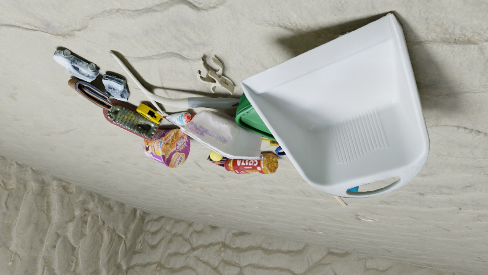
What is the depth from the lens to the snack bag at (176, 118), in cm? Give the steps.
Opposite edges: (167, 120), (194, 115)
True span across the view ~ 6.7 cm
Span in the image = sqrt((194 - 167)**2 + (120 - 115)**2) = 27 px
Focal length ~ 350 px
Depth = focal length * true span / span in the image = 350 * 6.7 / 27 = 86.9 cm
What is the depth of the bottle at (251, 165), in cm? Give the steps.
Opposite edges: (223, 164), (278, 163)
True span across the view ~ 15.8 cm
Span in the image = sqrt((278 - 223)**2 + (164 - 163)**2) = 55 px
Depth = focal length * true span / span in the image = 350 * 15.8 / 55 = 100.5 cm
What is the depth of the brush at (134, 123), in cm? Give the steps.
Opposite edges: (103, 109), (155, 133)
True span across the view ~ 14.9 cm
Span in the image = sqrt((155 - 103)**2 + (133 - 109)**2) = 57 px
Depth = focal length * true span / span in the image = 350 * 14.9 / 57 = 91.5 cm
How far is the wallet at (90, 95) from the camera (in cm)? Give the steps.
Opposite edges: (69, 79), (112, 107)
True span across the view ~ 11.8 cm
Span in the image = sqrt((112 - 69)**2 + (107 - 79)**2) = 51 px
Depth = focal length * true span / span in the image = 350 * 11.8 / 51 = 81.0 cm
